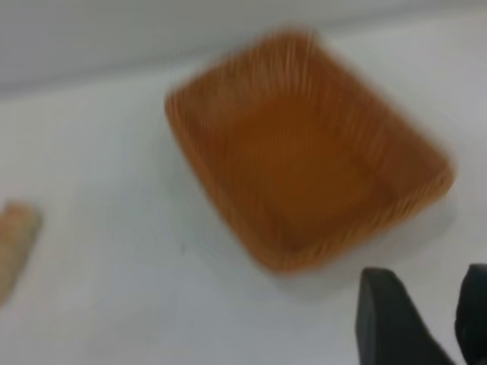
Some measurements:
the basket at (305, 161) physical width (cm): 20.3
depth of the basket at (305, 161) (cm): 54.6
